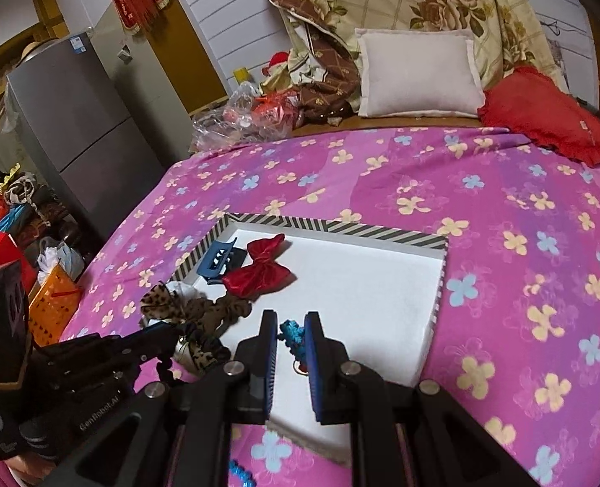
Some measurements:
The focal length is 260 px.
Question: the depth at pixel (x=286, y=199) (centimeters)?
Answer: ~44.1 cm

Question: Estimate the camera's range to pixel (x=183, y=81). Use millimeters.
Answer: ~1085 mm

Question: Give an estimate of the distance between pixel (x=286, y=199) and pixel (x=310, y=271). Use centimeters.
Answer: ~17.9 cm

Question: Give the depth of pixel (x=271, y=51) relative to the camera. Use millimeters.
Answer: ~864 mm

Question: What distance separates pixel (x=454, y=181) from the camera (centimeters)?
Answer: ~33.2 cm

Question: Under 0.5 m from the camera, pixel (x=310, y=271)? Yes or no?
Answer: yes

